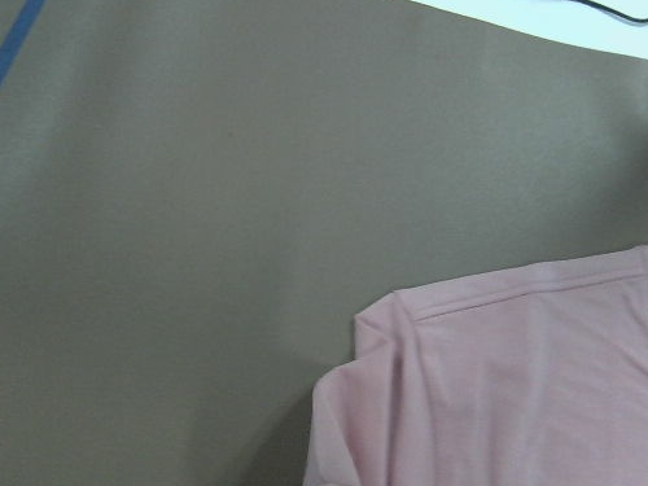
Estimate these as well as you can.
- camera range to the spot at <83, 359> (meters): 0.252
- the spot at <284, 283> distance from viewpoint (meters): 0.279
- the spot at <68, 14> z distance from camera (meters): 0.318
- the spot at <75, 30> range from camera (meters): 0.315
